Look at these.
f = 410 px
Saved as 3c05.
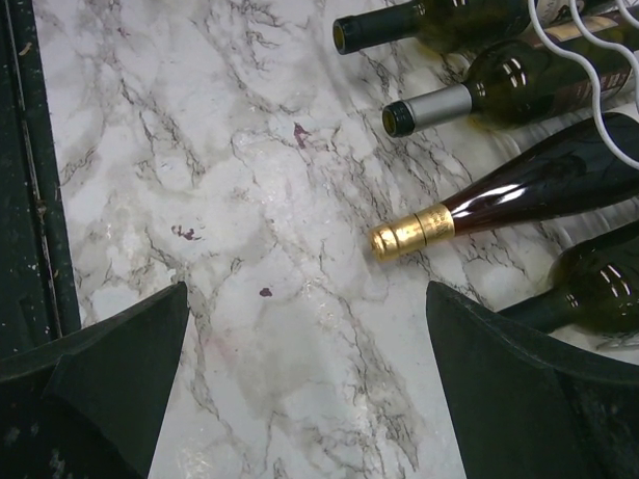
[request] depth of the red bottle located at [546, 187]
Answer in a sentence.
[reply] Seen from the camera, the red bottle located at [546, 187] lies at a depth of 31.1 cm.
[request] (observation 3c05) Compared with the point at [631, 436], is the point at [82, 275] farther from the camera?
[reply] Yes.
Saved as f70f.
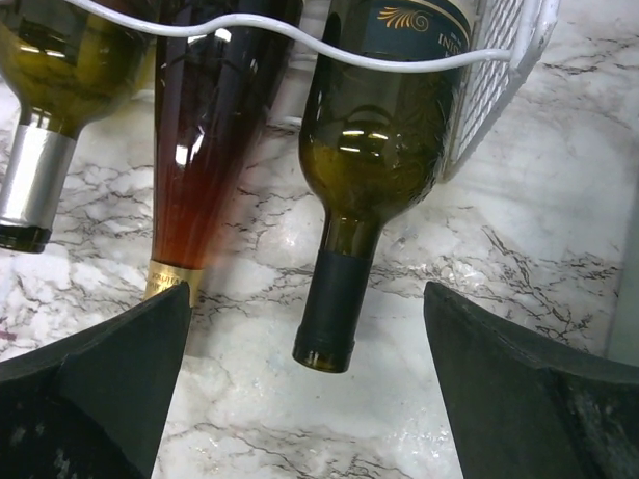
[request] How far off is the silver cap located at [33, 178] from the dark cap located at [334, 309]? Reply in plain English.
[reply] Straight-line distance, the dark cap located at [334, 309] to the silver cap located at [33, 178]: 17.9 cm.
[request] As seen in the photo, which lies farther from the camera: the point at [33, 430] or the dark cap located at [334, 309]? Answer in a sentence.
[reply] Of the point at [33, 430] and the dark cap located at [334, 309], the camera is farther from the dark cap located at [334, 309].
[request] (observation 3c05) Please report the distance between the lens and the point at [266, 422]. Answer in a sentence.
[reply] The distance from the camera to the point at [266, 422] is 29.5 cm.
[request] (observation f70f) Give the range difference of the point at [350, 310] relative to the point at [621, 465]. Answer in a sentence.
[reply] The distance from the camera to the point at [350, 310] exceeds that to the point at [621, 465] by 14.2 cm.
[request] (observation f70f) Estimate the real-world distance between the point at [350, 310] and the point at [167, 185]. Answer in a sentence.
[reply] The distance of the point at [350, 310] from the point at [167, 185] is about 11.6 cm.
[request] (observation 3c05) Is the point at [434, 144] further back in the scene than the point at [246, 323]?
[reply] Yes.
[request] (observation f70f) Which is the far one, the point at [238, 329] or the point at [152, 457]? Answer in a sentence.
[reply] Between the point at [152, 457] and the point at [238, 329], the one that lies farther from the camera is the point at [238, 329].
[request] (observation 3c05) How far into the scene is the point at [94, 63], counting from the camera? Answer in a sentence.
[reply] Relative to the camera, the point at [94, 63] sits at a depth of 37.8 cm.
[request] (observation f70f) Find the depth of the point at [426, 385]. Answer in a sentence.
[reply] Looking through the camera, the point at [426, 385] is about 23.7 cm away.
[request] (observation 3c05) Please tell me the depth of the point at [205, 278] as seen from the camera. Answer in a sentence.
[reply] Along the camera's viewing axis, the point at [205, 278] is 32.4 cm out.
